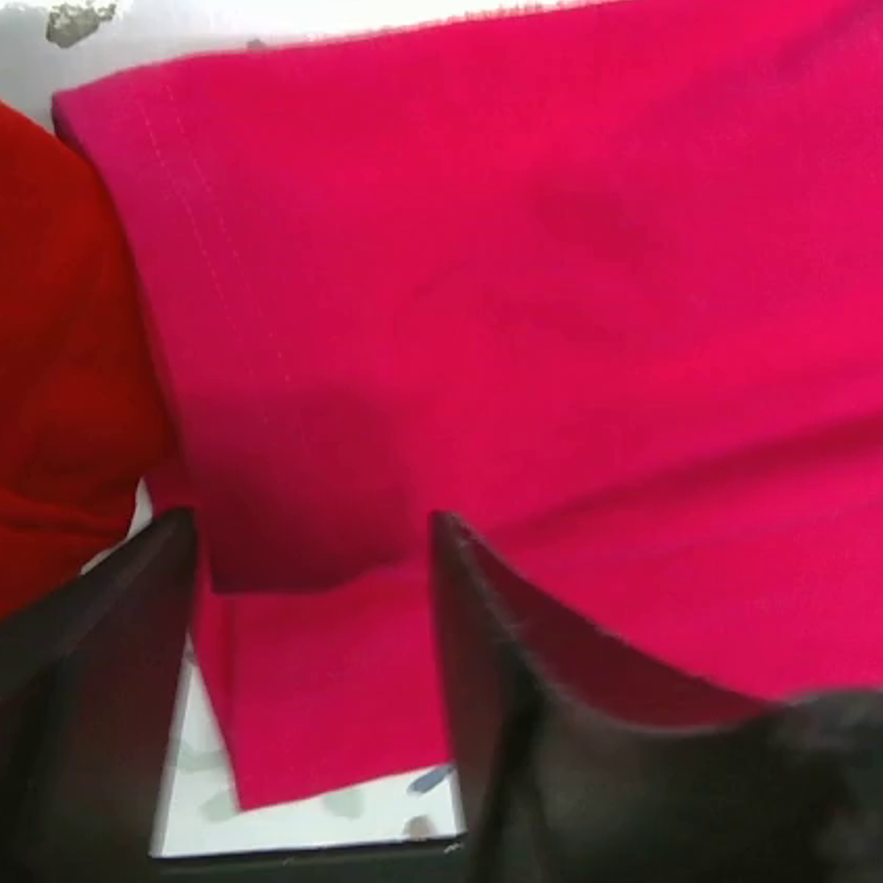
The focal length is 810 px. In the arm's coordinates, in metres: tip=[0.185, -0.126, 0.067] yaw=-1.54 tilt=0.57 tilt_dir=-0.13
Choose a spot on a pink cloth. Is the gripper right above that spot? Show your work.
Pink cloth: at (632, 284)
Spot straight below the gripper: (304, 467)
Gap right in the picture ≈ 0.079 m
Gap up in the picture ≈ 0.037 m
Picture right, in the arm's axes = (cos(yaw), sin(yaw)) = (cos(-1.54), sin(-1.54)) = (0.031, -1.000)
Picture up, in the arm's axes = (-sin(yaw), cos(yaw)) = (1.000, 0.031)
Move = gap right · picture right + gap up · picture up = 0.079 · (0.031, -1.000) + 0.037 · (1.000, 0.031) = (0.039, -0.078) m
Goal = tip + move = (0.185, -0.126) + (0.039, -0.078) = (0.224, -0.204) m
Length of the move = √(0.039² + (-0.078)²) = 0.087 m
Lined up (within 0.02 m)? 0.087 ≥ 0.02, so no
